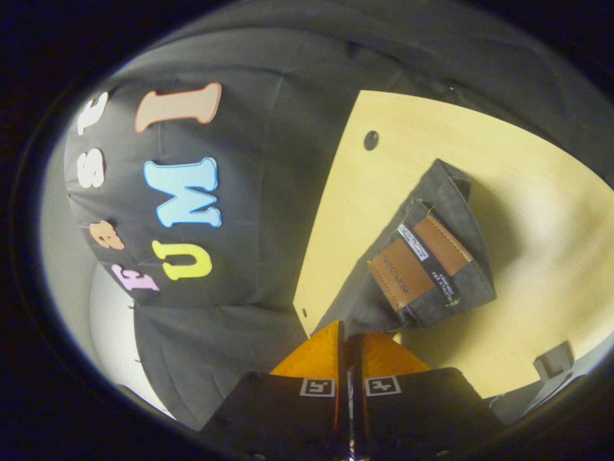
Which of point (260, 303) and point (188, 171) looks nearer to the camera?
point (188, 171)

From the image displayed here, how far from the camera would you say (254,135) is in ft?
2.119

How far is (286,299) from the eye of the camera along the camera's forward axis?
4.763 ft

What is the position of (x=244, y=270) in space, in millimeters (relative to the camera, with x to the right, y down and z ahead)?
(-365, 253, 1119)

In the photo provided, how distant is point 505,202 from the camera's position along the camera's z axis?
183 millimetres

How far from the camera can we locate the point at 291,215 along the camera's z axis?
0.931 m

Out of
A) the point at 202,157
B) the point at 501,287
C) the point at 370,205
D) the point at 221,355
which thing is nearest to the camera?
the point at 501,287

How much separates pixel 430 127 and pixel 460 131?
0.076 meters

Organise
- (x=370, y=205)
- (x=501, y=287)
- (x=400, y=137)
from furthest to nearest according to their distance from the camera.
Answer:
(x=370, y=205), (x=400, y=137), (x=501, y=287)

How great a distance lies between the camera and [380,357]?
0.084 m

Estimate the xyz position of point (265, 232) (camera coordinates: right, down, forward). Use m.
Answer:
(-0.201, 0.008, 0.961)

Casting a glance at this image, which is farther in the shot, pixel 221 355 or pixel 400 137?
pixel 221 355

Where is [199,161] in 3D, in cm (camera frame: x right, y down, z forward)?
(-41.0, -28.4, 64.1)

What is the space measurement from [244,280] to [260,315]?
0.454 m

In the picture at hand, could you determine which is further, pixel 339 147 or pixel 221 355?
pixel 221 355

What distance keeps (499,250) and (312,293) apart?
817 mm

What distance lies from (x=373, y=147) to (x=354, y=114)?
199mm

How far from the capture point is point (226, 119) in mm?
573

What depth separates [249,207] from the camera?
847 mm

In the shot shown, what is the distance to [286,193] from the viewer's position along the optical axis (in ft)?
2.778

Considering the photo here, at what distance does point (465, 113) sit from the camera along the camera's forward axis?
0.216 m

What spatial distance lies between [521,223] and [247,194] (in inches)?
33.29

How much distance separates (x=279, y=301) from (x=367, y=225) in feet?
3.877
